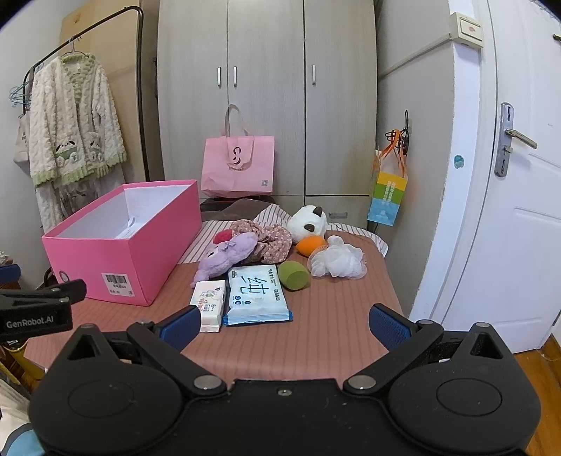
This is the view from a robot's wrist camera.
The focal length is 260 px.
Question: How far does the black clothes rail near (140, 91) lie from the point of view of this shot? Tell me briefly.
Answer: Approximately 797 mm.

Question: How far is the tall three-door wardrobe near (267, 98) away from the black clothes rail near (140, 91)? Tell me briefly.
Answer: 564 mm

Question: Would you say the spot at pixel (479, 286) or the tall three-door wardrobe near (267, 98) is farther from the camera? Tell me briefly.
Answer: The tall three-door wardrobe near (267, 98).

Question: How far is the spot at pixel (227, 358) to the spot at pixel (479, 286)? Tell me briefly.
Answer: approx 862 mm

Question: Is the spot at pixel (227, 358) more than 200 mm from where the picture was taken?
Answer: Yes.

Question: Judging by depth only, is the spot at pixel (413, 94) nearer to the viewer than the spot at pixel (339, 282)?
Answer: No.

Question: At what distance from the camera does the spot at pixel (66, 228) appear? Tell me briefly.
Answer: About 350 mm.

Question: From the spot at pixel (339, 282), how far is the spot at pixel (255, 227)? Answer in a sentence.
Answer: It comes to 178 mm.

